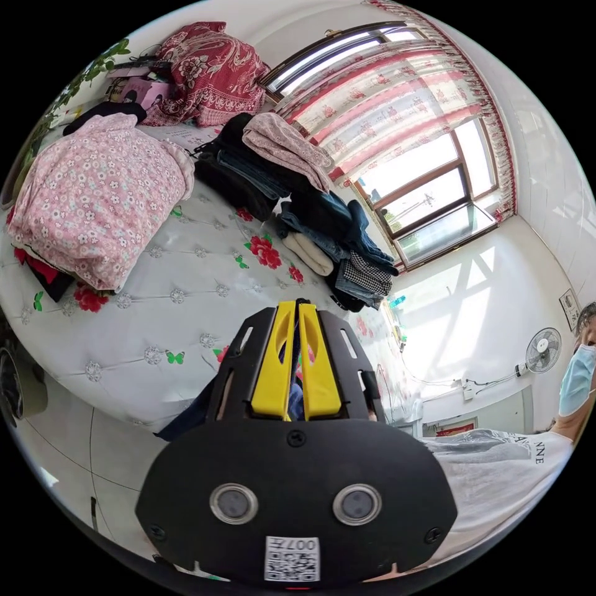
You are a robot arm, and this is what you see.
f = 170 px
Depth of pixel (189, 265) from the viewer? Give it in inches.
Around 17.9 inches.
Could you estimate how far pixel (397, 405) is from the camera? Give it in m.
Around 1.332 meters.
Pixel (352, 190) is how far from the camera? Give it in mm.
Around 2091 millimeters.
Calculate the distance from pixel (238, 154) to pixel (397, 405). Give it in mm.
Around 2132 millimeters.
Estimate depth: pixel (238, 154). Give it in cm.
Around 55.2 centimeters.
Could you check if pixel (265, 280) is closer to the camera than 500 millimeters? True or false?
False.
